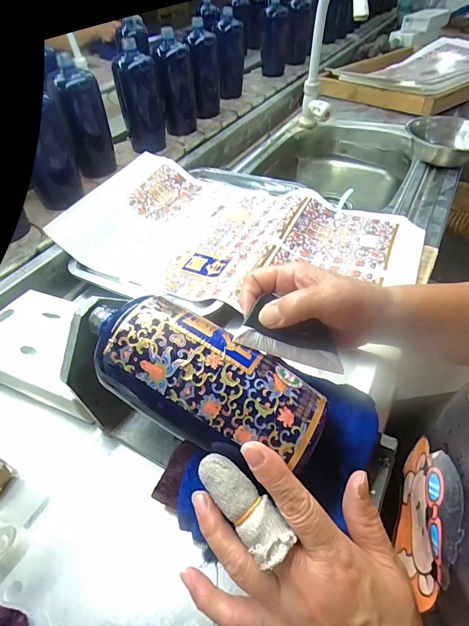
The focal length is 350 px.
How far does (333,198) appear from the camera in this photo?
76.5 cm

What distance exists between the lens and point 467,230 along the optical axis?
924 millimetres

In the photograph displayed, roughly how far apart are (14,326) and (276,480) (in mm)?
341

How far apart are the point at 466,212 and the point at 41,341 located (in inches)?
42.27

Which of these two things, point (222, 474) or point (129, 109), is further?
point (129, 109)

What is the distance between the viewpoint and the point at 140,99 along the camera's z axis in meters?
0.715

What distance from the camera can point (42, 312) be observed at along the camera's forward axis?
0.403 metres

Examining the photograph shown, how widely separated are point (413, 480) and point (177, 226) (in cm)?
46.9

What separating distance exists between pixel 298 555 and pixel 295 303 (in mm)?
153

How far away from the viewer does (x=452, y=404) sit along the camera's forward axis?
0.844 feet

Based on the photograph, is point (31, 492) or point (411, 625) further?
point (31, 492)

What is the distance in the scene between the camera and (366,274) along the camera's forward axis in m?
0.452

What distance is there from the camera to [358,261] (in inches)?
18.80

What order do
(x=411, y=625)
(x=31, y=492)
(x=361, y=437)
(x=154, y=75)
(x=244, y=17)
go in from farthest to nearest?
(x=244, y=17)
(x=154, y=75)
(x=31, y=492)
(x=361, y=437)
(x=411, y=625)

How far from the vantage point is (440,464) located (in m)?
0.240

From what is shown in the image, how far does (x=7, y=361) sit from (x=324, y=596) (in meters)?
0.344

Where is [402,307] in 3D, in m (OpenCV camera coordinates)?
(0.133, -0.004, 0.275)

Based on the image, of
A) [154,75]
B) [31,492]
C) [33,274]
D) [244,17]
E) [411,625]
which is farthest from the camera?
[244,17]

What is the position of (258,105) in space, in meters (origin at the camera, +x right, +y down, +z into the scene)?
(0.066, -0.572, 0.953)

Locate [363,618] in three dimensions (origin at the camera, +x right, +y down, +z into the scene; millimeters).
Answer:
(68, 161, 183)

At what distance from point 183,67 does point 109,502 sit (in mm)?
843

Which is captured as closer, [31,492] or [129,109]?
[31,492]

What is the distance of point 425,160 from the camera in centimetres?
67.4
